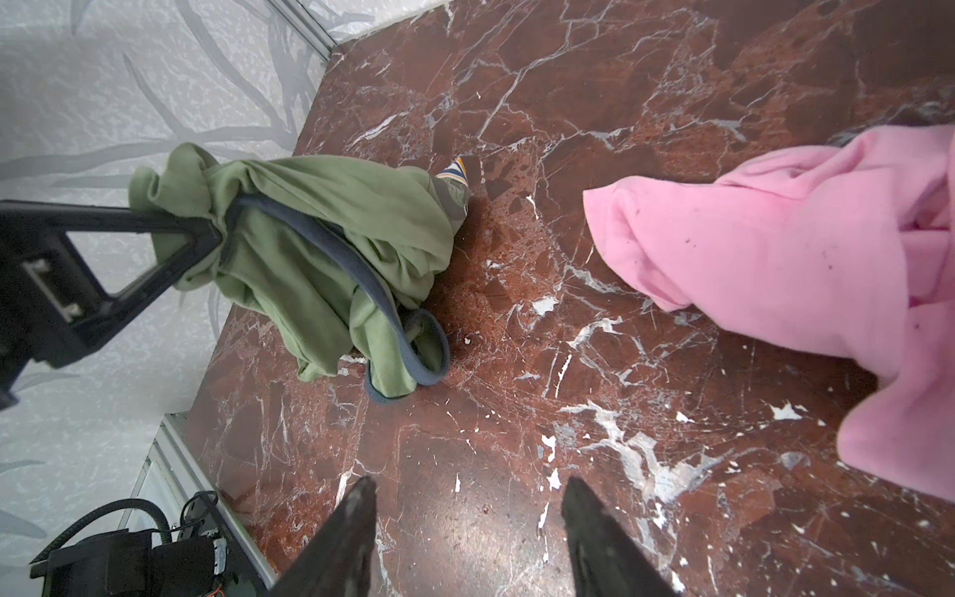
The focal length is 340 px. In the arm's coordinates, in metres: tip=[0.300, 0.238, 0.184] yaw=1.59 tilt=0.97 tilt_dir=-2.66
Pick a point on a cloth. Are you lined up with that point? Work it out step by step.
Cloth: pixel (320, 248)
Where the gripper would land if lowered straight down: (597, 459)
Offset right in the image ≈ -0.131 m
Offset up in the image ≈ 0.126 m
Image right, in the arm's axes = (cos(yaw), sin(yaw)) = (cos(1.59), sin(1.59)) = (-0.019, 1.000)
Image up, in the arm's axes = (-sin(yaw), cos(yaw)) = (-1.000, -0.019)
Move = offset right · image right + offset up · image up = -0.131 · (-0.019, 1.000) + 0.126 · (-1.000, -0.019) = (-0.124, -0.133) m
New position = tip + move = (0.300, 0.238) + (-0.124, -0.133) = (0.176, 0.105) m
Distance to move = √((-0.124)² + (-0.133)²) = 0.182 m
Lined up (within 0.02 m)? 0.182 ≥ 0.02, so no
